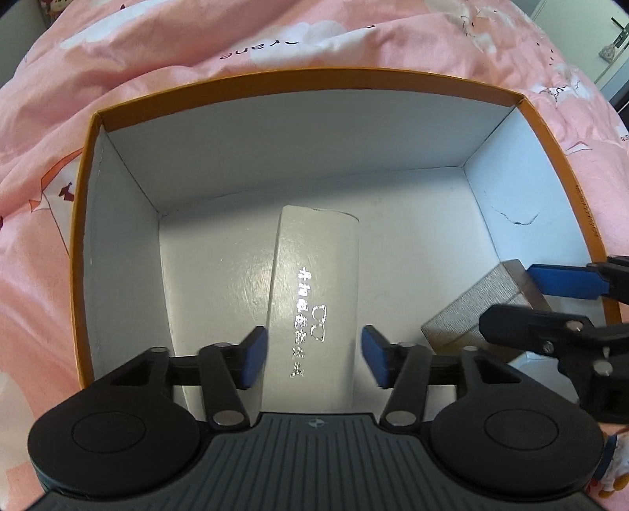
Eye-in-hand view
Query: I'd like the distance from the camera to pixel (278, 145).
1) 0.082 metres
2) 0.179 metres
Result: 2
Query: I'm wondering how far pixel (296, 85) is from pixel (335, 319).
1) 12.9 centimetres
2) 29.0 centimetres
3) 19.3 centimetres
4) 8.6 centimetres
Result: 1
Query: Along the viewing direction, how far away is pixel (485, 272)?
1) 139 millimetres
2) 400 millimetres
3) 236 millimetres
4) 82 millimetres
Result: 3
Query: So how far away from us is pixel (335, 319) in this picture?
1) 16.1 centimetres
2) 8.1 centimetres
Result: 1
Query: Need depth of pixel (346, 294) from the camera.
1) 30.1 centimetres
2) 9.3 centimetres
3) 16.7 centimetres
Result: 3
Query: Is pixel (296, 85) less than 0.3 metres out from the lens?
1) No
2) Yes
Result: 2
